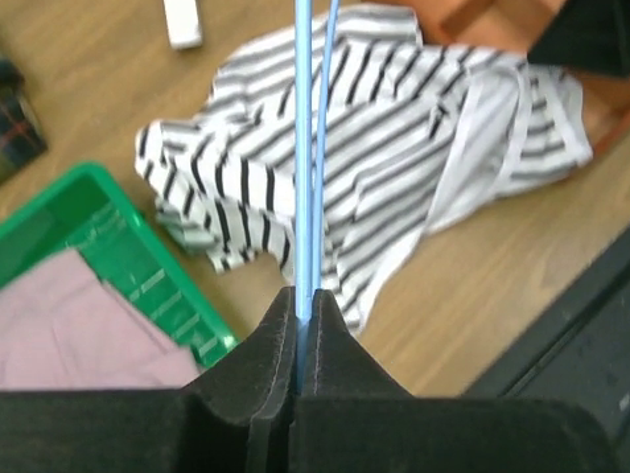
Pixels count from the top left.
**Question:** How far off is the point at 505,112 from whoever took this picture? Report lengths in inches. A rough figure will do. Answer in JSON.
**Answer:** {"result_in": 15}

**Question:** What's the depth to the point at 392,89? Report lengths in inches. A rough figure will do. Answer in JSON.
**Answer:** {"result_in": 17}

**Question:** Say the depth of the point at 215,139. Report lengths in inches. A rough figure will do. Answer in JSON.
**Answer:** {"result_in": 16}

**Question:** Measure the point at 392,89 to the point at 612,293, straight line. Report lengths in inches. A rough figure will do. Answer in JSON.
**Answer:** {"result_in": 10}

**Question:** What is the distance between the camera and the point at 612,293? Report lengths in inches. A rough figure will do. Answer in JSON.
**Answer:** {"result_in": 17}

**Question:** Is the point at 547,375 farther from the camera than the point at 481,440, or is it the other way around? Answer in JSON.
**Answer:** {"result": "point at 547,375"}

